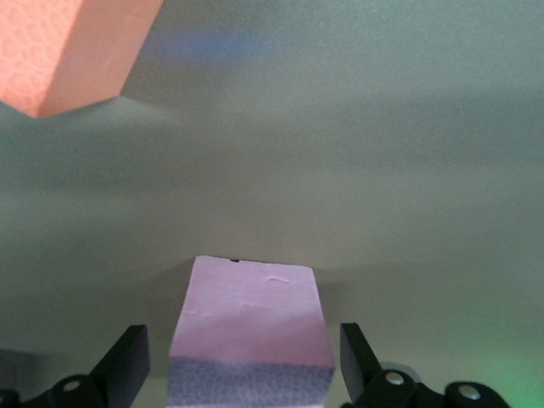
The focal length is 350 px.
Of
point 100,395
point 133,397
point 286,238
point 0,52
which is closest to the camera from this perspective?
point 0,52

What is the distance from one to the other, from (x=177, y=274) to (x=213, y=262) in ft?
0.070

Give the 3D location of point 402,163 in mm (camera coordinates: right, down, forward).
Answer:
(59, -18, 157)

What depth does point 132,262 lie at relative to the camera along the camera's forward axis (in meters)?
0.169

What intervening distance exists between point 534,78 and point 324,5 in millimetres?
94

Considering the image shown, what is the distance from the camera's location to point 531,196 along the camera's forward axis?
0.167 metres

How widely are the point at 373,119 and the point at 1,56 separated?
127 millimetres

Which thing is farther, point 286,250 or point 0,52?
point 286,250

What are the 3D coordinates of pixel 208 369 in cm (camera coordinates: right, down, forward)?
(-2.1, 5.5, 11.6)

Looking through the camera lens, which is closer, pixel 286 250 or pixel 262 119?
pixel 262 119

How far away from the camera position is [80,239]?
6.42 inches

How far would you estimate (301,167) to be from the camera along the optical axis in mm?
155

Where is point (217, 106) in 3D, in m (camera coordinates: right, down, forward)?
(-0.022, -0.040, 0.144)

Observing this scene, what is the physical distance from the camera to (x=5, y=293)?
0.172 metres

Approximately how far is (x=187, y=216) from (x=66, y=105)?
0.075 meters

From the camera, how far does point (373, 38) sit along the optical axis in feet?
0.449

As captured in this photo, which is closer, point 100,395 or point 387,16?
point 100,395

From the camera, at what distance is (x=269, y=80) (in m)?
0.141

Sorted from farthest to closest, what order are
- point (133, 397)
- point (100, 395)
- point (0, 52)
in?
point (133, 397), point (100, 395), point (0, 52)

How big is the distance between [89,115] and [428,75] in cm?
14.1

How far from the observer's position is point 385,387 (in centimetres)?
10.2

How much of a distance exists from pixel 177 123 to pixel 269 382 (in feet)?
0.347

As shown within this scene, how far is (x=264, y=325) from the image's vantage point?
0.433 ft
